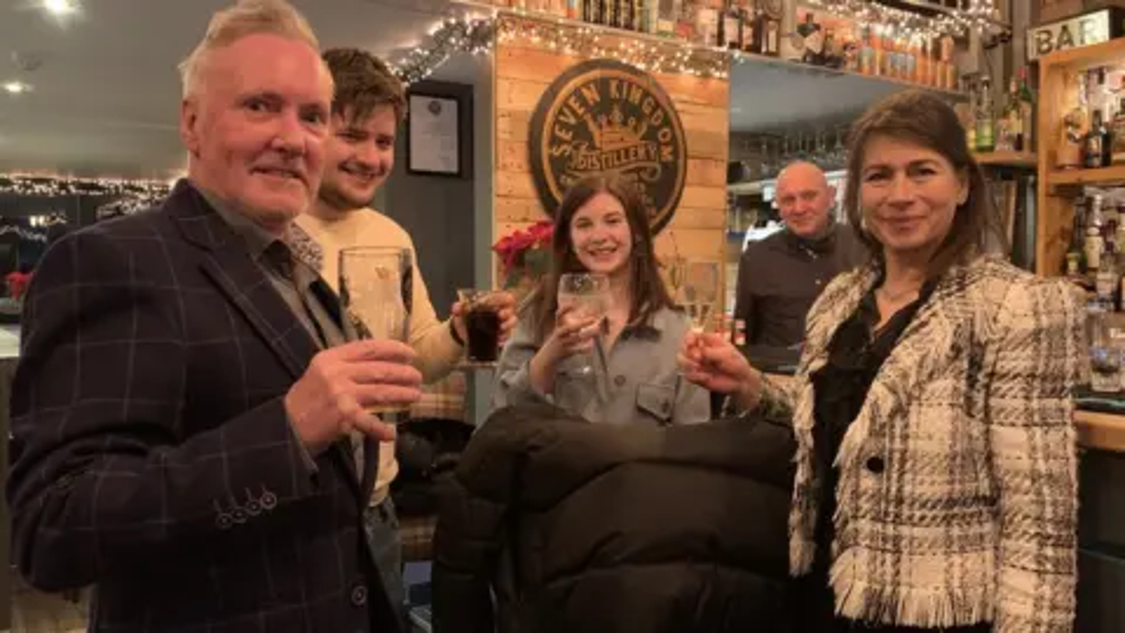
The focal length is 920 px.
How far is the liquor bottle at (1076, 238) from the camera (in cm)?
458.2
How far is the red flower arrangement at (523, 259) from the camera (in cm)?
374.4
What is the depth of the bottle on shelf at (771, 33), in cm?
483.6
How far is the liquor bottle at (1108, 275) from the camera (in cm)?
402.9
